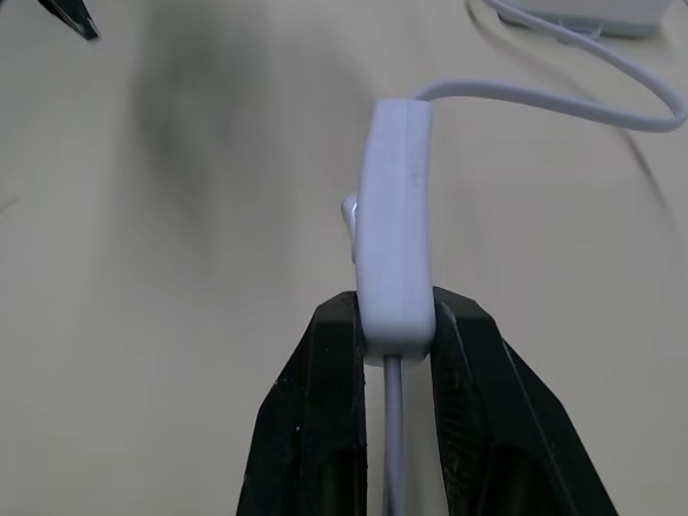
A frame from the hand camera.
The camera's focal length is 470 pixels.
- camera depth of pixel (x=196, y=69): 22.9 centimeters
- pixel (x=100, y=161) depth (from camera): 19.6 centimeters
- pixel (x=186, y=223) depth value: 18.3 centimeters
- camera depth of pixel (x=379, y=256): 8.5 centimeters
